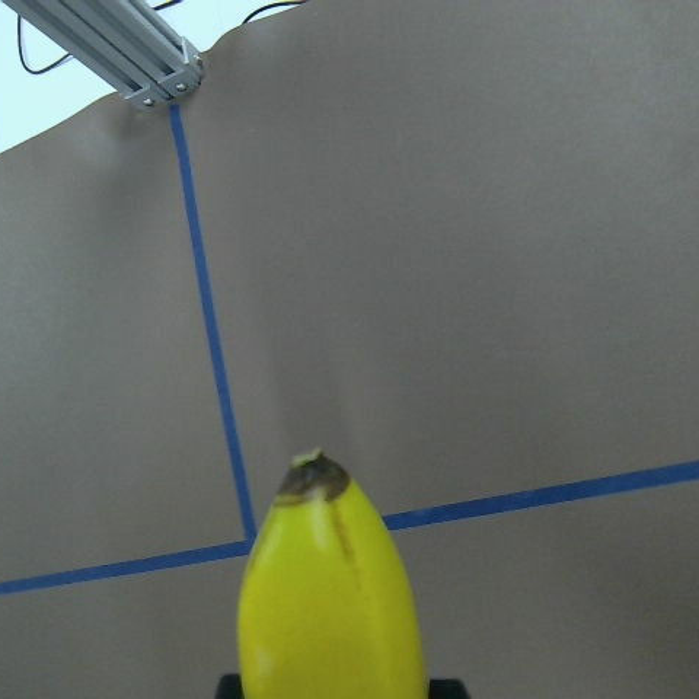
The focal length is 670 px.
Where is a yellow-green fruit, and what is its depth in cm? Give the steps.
Position in the image: (326, 615)
Opposite edges: (245, 575), (405, 575)
Apparent span = 405 - 245 = 160 px
True span ≈ 3.2 cm
Distance = focal length · true span / apparent span = 670 · 3.2 / 160 = 13.4 cm
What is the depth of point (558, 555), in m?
0.395
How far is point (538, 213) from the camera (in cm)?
42.9
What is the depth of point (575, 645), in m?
0.384
